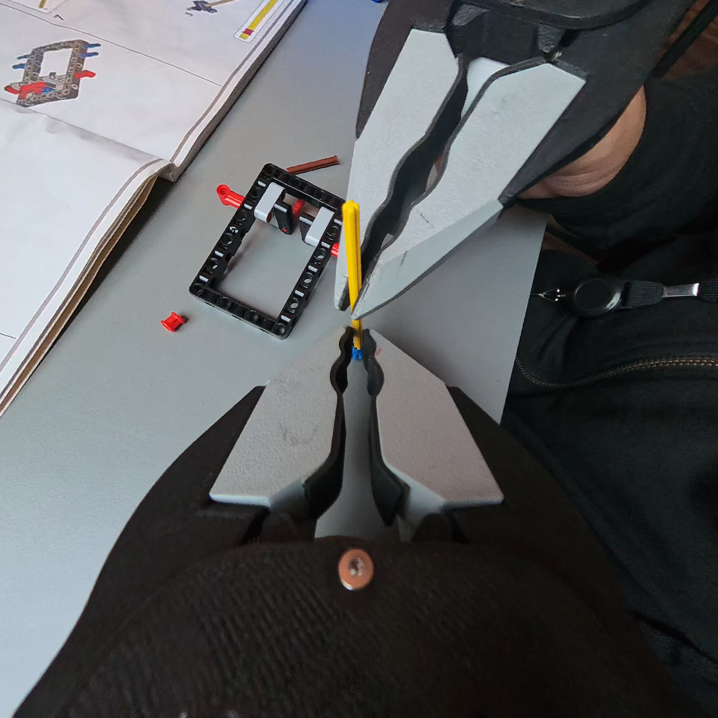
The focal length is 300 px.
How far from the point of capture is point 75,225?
0.154 meters

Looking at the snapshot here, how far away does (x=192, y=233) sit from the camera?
0.586 feet

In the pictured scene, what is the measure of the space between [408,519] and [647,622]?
0.175 m

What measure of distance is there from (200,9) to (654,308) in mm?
409

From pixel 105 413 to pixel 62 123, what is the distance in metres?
0.177

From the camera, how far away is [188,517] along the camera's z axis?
6.1 centimetres

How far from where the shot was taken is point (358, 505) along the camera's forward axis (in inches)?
5.70

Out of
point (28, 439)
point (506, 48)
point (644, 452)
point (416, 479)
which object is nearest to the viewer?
point (416, 479)

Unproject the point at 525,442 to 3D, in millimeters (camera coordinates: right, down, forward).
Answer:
(106, 53, 191)

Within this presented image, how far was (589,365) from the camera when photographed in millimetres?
208

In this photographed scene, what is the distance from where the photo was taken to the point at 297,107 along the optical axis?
235mm

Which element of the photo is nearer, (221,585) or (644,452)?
(221,585)

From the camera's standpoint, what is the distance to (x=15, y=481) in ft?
0.403

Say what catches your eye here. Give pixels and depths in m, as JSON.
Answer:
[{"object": "yellow axle", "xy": [351, 248], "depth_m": 0.098}, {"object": "loose pin", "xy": [173, 321], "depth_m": 0.153}, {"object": "table", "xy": [116, 447], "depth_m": 0.134}]

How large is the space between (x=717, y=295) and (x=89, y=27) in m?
0.443

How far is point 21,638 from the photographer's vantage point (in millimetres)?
108

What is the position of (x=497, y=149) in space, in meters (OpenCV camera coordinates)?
(0.045, -0.068, 0.098)

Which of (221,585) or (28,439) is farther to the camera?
(28,439)
